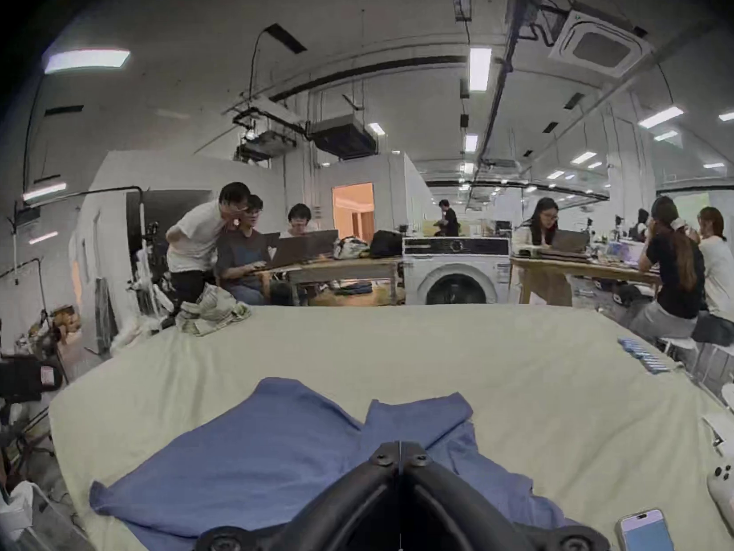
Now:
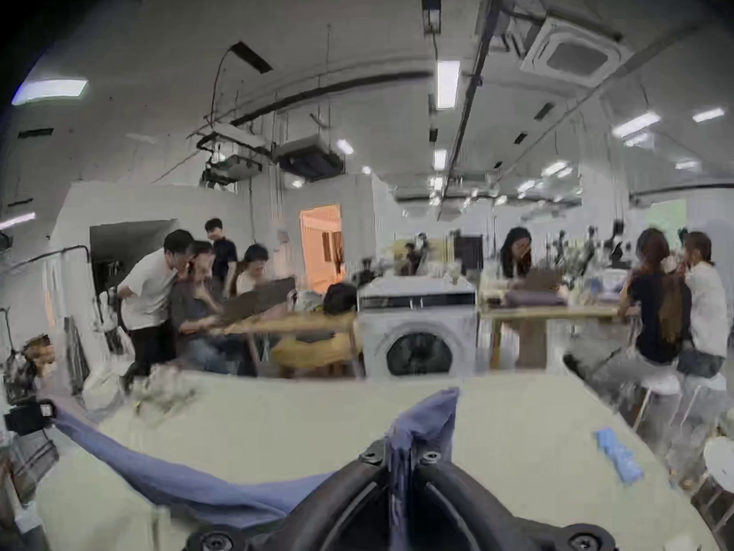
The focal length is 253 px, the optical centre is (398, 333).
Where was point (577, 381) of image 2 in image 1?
[601, 315]
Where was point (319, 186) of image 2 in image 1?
[352, 165]
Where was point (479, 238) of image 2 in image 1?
[508, 223]
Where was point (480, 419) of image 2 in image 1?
[519, 323]
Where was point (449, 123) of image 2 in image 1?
[481, 109]
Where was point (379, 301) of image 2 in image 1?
[423, 243]
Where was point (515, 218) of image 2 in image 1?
hidden
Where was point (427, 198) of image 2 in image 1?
[456, 183]
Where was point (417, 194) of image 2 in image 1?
[447, 179]
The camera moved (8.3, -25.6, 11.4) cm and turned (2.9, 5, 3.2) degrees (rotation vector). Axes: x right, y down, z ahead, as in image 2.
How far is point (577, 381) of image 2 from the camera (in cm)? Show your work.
Same point in image 1: (601, 315)
Lens distortion: too large to triangulate
Estimated depth: about 77.5 cm
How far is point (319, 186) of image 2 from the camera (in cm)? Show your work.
Same point in image 1: (352, 165)
Lens distortion: too large to triangulate
Estimated depth: about 537.2 cm
